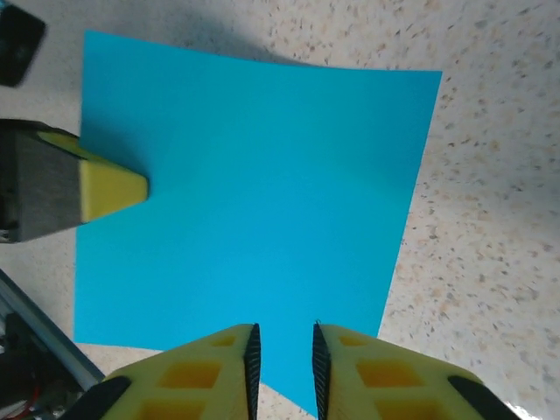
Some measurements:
[request] Any idea how far the spot at pixel [22, 310] is from the sheet seen at [253, 192] (cm)?
[reply] About 44.8 centimeters
[request] From this vantage point, how far off is the sheet seen at [253, 192] (cm)?
[reply] About 20.7 centimeters
[request] I'd like the distance from the camera to the spot at pixel [336, 194]. (in cm)
[reply] About 18.5 centimeters
[request] Guess how far the spot at pixel [131, 97] is from the lens. (in cm)
[reply] About 20.0 centimeters
